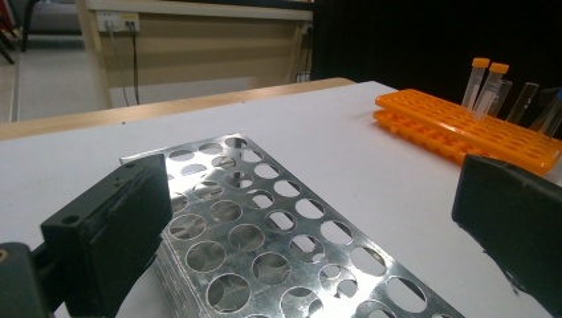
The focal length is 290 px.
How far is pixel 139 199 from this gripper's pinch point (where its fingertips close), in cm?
6.1

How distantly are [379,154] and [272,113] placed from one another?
0.626ft

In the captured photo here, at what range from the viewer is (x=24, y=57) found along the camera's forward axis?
8.958 ft

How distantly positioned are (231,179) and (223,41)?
5.319 feet

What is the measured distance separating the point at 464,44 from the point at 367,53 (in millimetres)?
483

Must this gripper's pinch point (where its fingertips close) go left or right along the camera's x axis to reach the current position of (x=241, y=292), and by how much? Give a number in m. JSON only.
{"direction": "left", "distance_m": 0.027}

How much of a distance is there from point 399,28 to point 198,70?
1.07 metres

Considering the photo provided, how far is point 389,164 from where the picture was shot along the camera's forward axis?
391mm

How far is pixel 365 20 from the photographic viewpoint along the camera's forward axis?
141.9 cm

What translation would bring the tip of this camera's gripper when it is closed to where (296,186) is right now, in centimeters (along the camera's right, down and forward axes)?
(0.1, 1.2, 9.2)

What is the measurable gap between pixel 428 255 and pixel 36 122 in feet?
1.75

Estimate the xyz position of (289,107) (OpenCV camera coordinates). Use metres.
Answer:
(0.016, -0.093, 0.523)

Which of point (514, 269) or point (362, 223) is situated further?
point (362, 223)

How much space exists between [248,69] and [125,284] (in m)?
1.86

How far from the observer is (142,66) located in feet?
4.83

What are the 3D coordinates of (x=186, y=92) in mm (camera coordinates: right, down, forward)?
(-646, -459, 1964)

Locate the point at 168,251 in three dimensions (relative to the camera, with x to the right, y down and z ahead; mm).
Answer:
(-57, 47, 147)

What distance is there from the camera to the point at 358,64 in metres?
1.52

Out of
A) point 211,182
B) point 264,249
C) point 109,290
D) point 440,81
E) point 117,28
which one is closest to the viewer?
point 109,290

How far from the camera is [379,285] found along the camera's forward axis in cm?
14.2

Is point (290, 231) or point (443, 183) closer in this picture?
point (290, 231)

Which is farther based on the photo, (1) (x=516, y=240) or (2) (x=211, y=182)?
(2) (x=211, y=182)

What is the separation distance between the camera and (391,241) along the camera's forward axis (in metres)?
0.27

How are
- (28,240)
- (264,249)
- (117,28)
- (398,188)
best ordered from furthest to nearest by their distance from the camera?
1. (117,28)
2. (398,188)
3. (28,240)
4. (264,249)

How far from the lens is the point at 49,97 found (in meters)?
2.03

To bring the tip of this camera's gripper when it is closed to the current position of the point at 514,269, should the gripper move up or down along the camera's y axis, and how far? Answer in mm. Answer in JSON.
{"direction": "down", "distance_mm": 21}

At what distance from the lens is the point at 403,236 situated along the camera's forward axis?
0.908 ft
